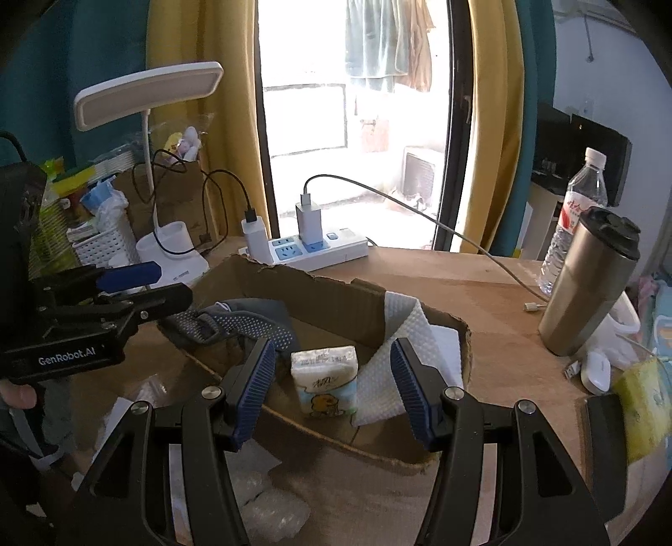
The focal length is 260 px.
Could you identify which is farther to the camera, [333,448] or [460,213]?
[460,213]

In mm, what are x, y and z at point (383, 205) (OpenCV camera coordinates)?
(452, -606, 2181)

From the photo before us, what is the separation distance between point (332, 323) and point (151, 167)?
32.1cm

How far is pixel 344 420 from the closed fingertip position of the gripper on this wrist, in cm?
11.0

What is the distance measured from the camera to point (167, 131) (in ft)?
1.052

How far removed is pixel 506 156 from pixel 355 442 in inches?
36.73

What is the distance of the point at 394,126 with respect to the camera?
1463mm

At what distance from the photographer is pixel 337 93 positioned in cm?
149.2

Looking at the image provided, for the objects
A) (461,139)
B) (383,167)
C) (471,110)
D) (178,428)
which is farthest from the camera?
(383,167)

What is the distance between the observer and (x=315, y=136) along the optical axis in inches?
69.08

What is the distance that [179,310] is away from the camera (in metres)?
0.144

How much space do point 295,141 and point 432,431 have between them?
6.705ft

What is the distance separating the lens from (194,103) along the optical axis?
384 mm

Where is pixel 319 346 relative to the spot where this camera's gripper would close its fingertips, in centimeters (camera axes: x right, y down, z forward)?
(-1.4, 3.8, 13.2)

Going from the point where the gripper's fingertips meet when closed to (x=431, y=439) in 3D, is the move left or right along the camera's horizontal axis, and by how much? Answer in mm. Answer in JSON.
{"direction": "right", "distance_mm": 29}

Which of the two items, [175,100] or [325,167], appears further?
[325,167]

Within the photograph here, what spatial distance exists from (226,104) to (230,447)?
20.20 inches

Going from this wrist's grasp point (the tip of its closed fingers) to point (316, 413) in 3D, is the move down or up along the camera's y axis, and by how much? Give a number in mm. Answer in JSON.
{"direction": "down", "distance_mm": 76}

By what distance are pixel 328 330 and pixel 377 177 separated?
1.933 m

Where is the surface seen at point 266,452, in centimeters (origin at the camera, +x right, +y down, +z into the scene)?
(-5.5, 14.9, 17.4)

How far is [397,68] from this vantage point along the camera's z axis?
108.7 centimetres

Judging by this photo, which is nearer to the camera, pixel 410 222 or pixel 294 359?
pixel 294 359

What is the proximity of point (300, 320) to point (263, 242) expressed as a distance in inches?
4.24

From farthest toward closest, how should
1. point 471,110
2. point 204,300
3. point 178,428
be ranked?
point 471,110, point 204,300, point 178,428

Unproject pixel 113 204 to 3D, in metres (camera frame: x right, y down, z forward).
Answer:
(-0.328, -0.105, 0.275)

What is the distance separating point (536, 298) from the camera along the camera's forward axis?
0.290 meters

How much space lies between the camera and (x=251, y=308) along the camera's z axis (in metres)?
0.235
